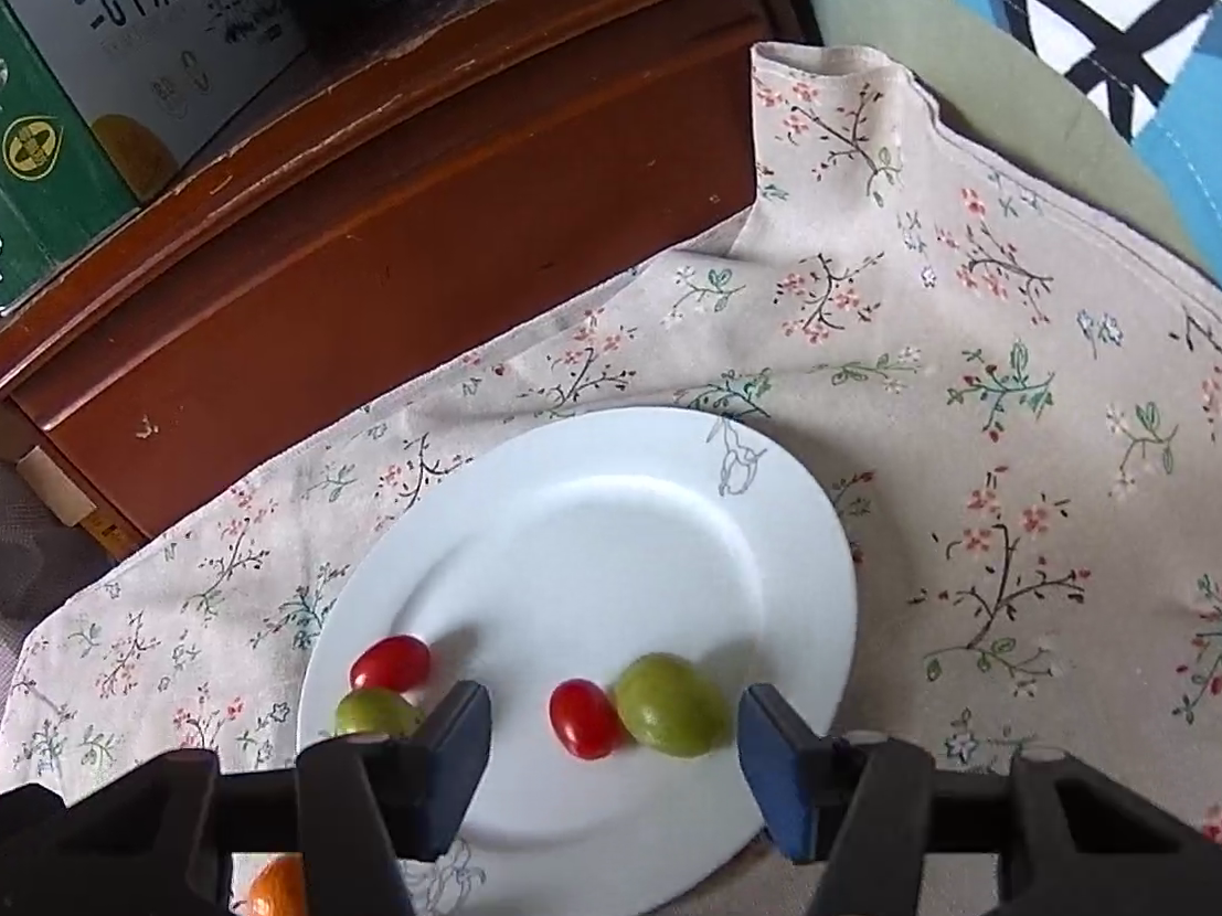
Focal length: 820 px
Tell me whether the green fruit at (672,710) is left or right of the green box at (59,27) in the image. Right
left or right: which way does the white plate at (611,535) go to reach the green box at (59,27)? Left
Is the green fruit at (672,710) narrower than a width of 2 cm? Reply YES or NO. NO
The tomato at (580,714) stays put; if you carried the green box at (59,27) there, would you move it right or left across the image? Right
